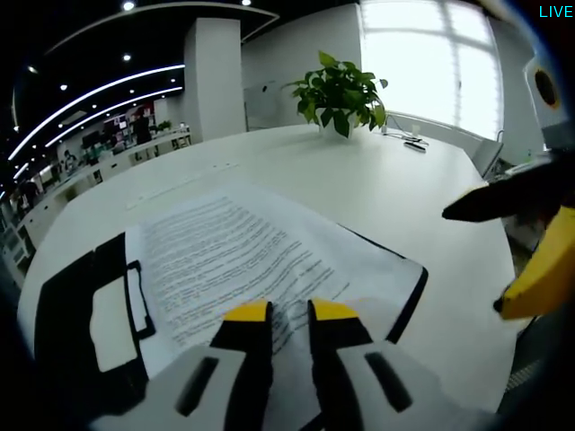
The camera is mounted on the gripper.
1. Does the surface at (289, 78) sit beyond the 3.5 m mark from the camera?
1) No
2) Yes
1) No
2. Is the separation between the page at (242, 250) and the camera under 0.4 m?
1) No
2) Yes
2) Yes
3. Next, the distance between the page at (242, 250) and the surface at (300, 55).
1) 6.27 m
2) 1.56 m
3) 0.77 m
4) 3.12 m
4) 3.12 m
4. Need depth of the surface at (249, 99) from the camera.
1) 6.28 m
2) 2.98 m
2) 2.98 m
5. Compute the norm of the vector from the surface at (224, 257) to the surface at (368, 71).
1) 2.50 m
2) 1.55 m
1) 2.50 m
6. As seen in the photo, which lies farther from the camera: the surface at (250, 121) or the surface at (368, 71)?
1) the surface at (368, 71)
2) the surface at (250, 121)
2) the surface at (250, 121)
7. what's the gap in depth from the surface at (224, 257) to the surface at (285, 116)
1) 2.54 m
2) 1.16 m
1) 2.54 m
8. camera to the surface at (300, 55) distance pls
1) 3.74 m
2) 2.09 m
2) 2.09 m
